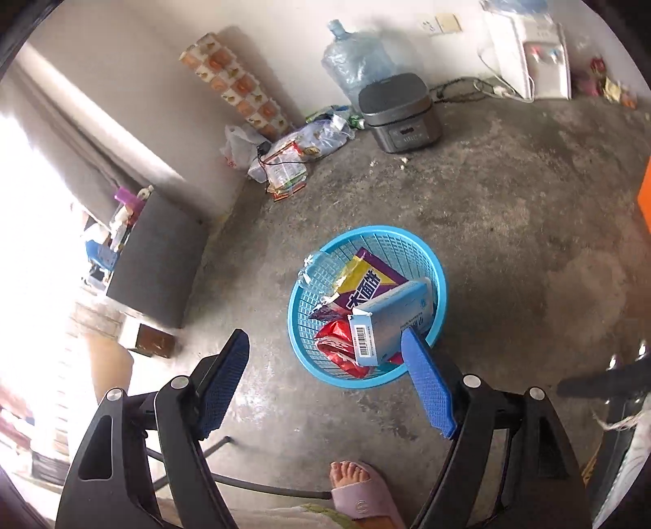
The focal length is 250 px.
[request] What depth does the camera see the surface at 418,97 at, in cm?
[reply] That's 56.0 cm.
[request] distance camera the surface at 157,221
Use cm.
[reply] Close to 101.5 cm.
[request] Say which is more distant from the camera: the surface at 464,205 or the surface at 149,88.
[reply] It's the surface at 149,88.
[request] Do you think the surface at 221,155 or the surface at 385,275 is closer to the camera?
[reply] The surface at 385,275, it seems.
[request] Report the depth value at the surface at 497,422. Use cm.
[reply] The surface at 497,422 sits about 5.8 cm away.
